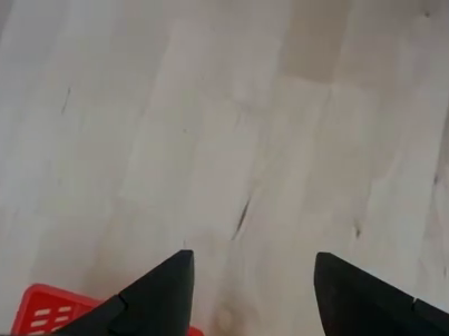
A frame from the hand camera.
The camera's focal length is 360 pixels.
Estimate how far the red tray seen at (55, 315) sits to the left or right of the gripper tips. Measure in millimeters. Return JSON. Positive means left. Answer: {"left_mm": 119}
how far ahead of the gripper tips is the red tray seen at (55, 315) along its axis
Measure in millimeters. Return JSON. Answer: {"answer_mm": 101}
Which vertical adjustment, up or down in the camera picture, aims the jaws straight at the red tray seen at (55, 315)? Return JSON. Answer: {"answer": "down"}
